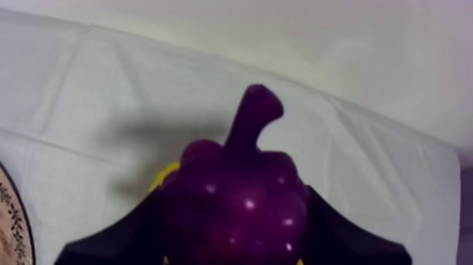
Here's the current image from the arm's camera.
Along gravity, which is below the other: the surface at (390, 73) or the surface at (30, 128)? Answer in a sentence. Of the surface at (390, 73) and the surface at (30, 128), the surface at (30, 128) is lower.
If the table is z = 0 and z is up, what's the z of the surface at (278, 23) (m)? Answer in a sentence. Measured up from the table, the surface at (278, 23) is at 0.094 m.
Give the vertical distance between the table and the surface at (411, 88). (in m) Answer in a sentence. Measured up from the table, the surface at (411, 88) is at 0.091 m.
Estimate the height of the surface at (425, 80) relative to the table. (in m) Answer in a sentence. Relative to the table, the height of the surface at (425, 80) is 0.122 m.
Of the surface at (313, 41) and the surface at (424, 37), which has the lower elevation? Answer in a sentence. The one that's lower is the surface at (313, 41).
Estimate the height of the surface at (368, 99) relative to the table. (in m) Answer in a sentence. Relative to the table, the height of the surface at (368, 99) is 0.020 m.
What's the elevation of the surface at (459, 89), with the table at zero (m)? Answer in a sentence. Relative to the table, the height of the surface at (459, 89) is 0.147 m.
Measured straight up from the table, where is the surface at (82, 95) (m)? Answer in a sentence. The surface at (82, 95) is 0.000 m above the table.
